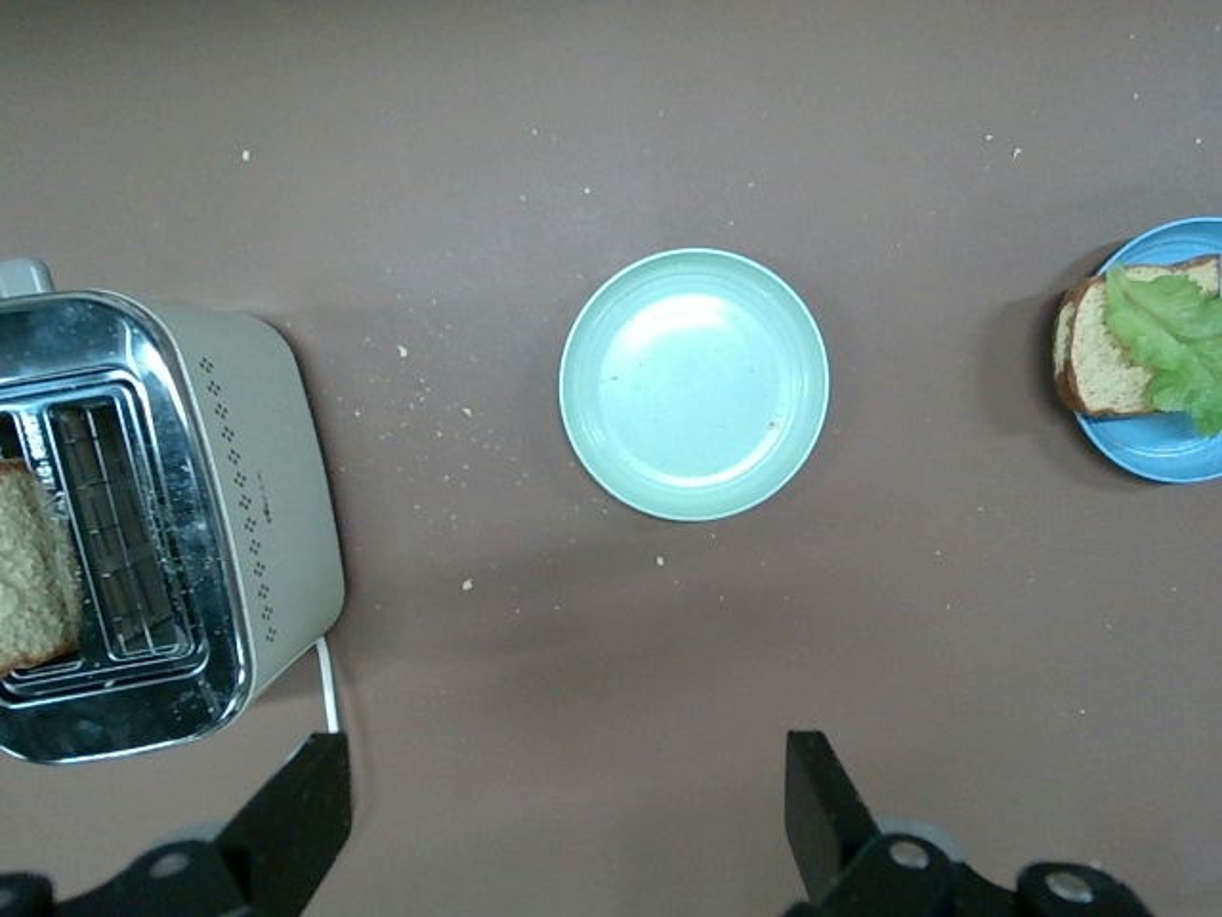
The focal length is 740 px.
### If someone blew on the toaster from the side facing away from the middle of the photo, which way would it drift in the image, left or right?
right

### To grab the toaster, should the gripper move toward the left or right side of the image?
left

